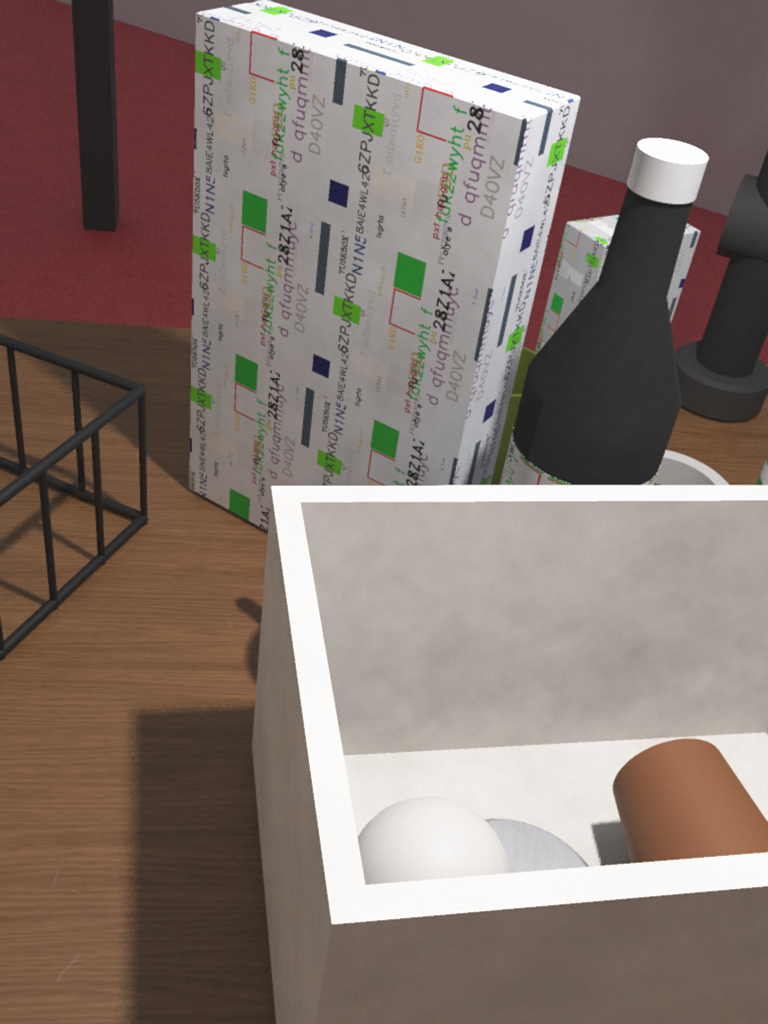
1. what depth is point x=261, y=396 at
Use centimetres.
62.9 cm
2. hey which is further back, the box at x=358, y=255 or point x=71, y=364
point x=71, y=364
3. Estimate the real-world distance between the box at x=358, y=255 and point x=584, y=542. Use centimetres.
19.0 cm
